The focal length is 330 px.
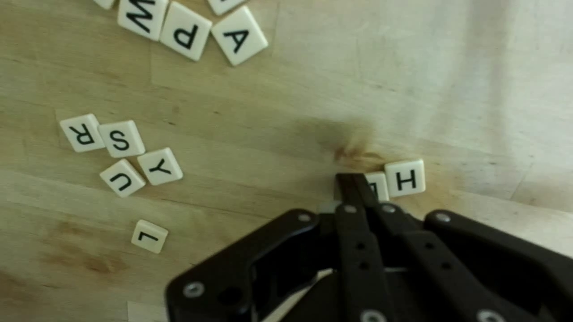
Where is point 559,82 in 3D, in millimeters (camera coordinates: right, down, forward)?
(117, -35, 142)

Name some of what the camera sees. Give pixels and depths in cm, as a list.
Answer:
- tile [240, 35]: 14.1 cm

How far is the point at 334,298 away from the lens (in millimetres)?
84

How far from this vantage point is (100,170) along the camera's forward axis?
7.31 inches

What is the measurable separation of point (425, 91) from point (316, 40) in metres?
0.05

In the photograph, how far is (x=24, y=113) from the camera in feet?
0.57

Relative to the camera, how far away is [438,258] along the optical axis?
0.09 metres

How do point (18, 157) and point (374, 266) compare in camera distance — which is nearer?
point (374, 266)

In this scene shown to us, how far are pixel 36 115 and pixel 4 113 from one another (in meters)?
0.02

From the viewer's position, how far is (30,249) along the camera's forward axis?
22.0 cm

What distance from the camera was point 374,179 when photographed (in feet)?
0.56

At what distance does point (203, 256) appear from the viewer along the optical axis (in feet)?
0.69

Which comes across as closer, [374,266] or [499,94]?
[374,266]

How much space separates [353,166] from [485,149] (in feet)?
0.21

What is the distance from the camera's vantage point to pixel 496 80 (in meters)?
0.14

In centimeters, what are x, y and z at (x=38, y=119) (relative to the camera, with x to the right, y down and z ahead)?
(-13.3, -2.3, 17.4)

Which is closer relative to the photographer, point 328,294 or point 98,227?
point 328,294

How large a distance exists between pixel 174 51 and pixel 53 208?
0.13 meters
